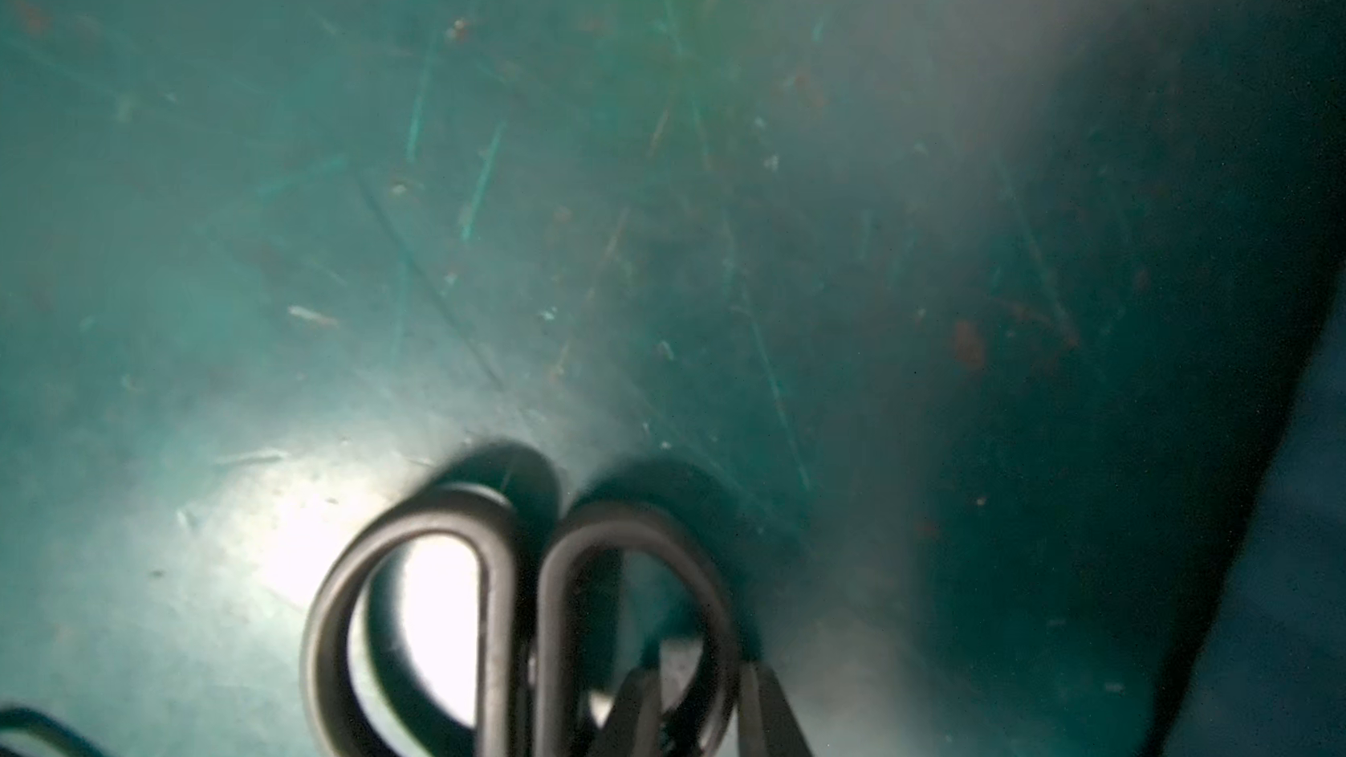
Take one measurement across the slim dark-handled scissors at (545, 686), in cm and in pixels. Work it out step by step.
Real size ≈ 7.7 cm
Opposite edges: (303, 689), (776, 685)
Apparent size = √((776 − 303)² + (689 − 685)²) = 473 px
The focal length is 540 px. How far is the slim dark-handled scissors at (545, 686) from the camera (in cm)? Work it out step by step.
Depth = focal length × real size ÷ apparent size = 540 × 7.7 ÷ 473 = 8.8 cm
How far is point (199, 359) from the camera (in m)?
0.086
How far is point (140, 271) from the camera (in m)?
0.084
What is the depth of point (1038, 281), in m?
0.087
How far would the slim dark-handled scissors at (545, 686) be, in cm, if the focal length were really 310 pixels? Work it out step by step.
Depth = focal length × real size ÷ apparent size = 310 × 7.7 ÷ 473 = 5.0 cm
